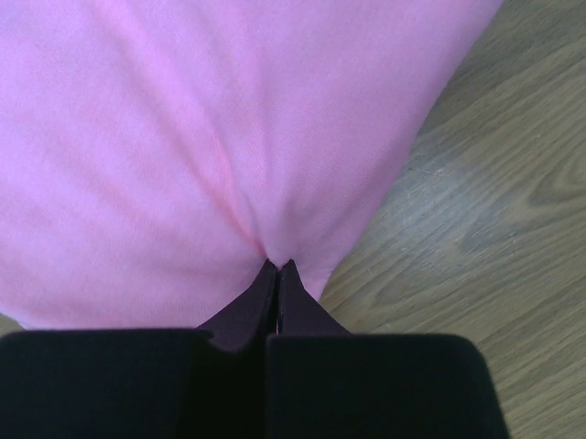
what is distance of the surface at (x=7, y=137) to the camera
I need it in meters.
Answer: About 0.135 meters
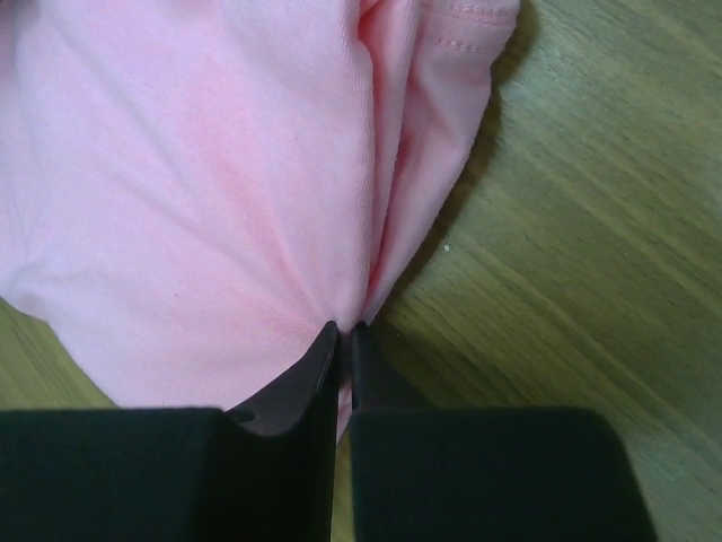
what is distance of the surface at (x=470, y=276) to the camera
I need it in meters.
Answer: About 0.128 meters
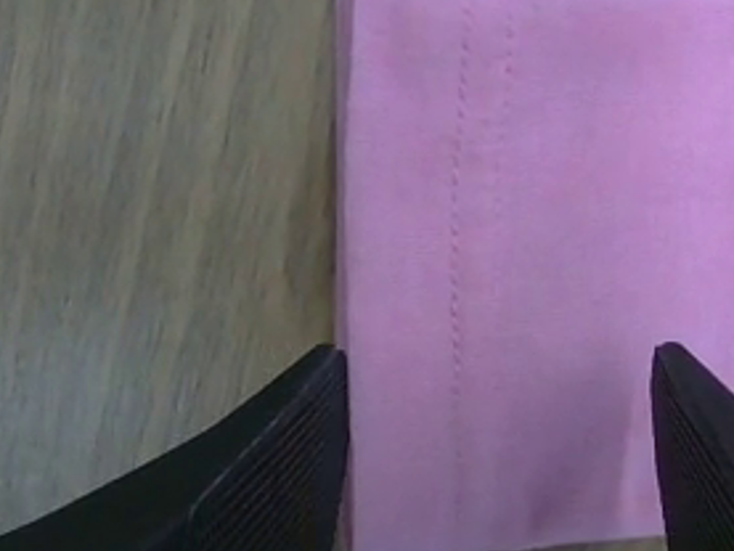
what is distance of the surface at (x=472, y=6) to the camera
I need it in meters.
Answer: About 0.153 meters
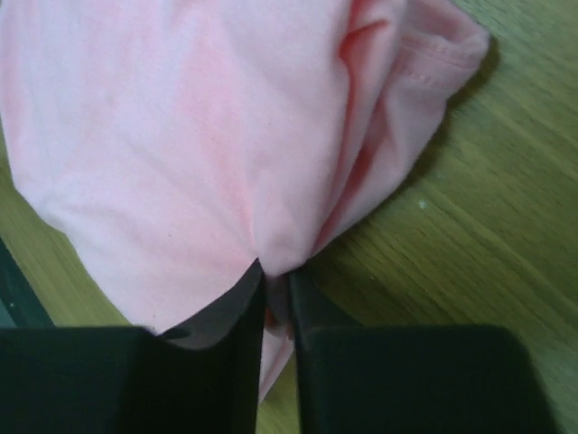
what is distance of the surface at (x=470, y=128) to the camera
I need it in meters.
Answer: About 0.099 meters
